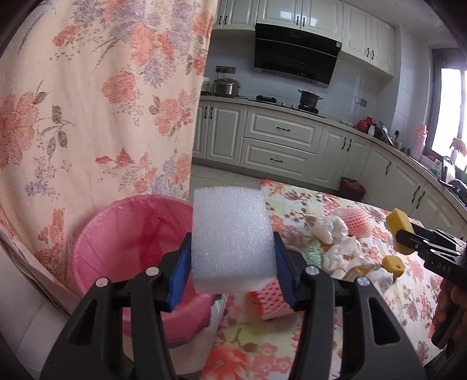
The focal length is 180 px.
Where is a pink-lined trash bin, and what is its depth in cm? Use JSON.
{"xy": [128, 251], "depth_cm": 33.1}
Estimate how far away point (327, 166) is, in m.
1.652
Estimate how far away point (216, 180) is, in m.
1.802
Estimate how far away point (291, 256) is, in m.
0.088
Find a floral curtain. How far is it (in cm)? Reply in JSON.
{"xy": [96, 102], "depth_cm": 23.0}
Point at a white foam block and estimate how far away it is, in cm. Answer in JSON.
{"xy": [232, 240], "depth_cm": 10.4}
